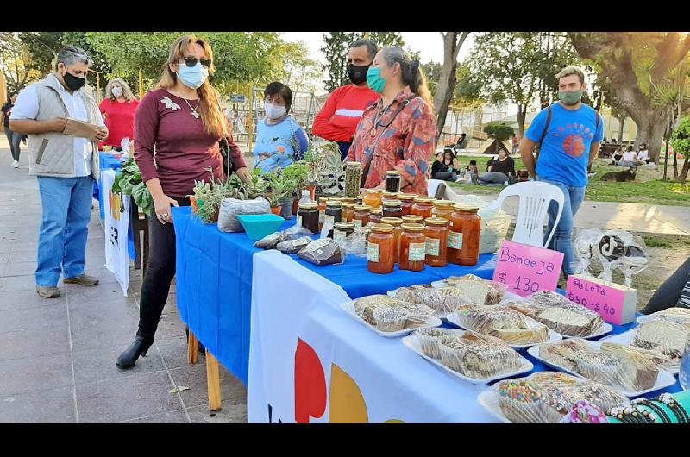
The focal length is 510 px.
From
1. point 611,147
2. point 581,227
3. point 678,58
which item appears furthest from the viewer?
point 611,147

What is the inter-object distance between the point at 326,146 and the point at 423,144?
0.68 m

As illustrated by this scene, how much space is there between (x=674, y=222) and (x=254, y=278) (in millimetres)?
8764

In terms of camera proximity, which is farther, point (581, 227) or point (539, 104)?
point (539, 104)

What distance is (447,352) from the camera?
124cm

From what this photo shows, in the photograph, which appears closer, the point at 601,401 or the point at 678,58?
the point at 601,401

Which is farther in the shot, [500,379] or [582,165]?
[582,165]

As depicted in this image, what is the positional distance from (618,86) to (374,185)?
67.7 ft

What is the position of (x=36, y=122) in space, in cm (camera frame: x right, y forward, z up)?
(-244, 407, 83)

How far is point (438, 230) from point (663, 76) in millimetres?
20181

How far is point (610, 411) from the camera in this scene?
3.27 feet

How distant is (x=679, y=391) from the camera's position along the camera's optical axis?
3.84ft

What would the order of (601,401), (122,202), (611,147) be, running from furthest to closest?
(611,147), (122,202), (601,401)

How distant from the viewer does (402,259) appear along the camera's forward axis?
1988mm

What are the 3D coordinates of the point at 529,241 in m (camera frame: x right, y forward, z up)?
(1.22, 3.40, -0.09)

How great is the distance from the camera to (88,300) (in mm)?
4332

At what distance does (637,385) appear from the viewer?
3.80 feet

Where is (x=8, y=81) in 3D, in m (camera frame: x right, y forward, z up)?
(-25.22, 38.53, 11.01)

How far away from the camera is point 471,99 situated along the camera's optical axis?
35.3 meters

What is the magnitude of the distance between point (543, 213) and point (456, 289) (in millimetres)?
2177

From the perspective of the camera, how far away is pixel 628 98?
20109 mm

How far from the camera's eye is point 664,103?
608 inches

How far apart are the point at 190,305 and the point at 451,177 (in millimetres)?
10763
